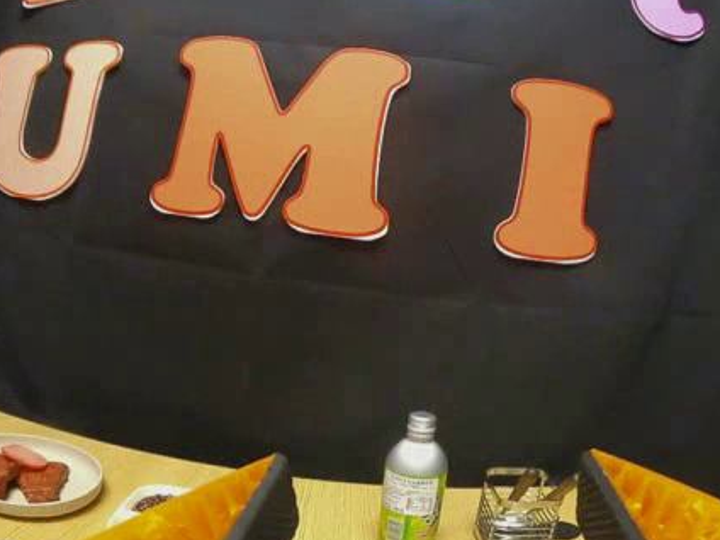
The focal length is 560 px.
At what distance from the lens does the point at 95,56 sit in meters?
0.839

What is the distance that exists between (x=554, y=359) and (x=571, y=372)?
0.038 m

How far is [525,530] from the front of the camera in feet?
1.572

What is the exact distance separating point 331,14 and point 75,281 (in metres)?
0.653

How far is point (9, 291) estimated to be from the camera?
888mm

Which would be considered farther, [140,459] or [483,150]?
[483,150]

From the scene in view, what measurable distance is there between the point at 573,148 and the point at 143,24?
763mm

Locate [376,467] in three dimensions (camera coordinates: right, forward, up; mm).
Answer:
(16, 811, -349)

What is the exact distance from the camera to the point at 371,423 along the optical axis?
0.813m

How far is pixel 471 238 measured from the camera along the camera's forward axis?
79.7 cm

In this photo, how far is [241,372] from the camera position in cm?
83.0

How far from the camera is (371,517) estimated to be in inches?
23.53

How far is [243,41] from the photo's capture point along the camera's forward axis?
0.814m

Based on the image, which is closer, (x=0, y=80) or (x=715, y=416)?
(x=715, y=416)

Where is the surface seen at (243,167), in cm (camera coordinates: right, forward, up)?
(-17.8, 81.6, 17.4)

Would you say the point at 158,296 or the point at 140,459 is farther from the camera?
the point at 158,296

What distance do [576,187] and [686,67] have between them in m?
0.336

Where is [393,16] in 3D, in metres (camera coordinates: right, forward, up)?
(0.041, 0.797, 0.459)

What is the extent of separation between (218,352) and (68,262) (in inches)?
12.53

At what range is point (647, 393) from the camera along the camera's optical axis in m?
0.780

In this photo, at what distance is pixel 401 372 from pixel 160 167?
518 mm
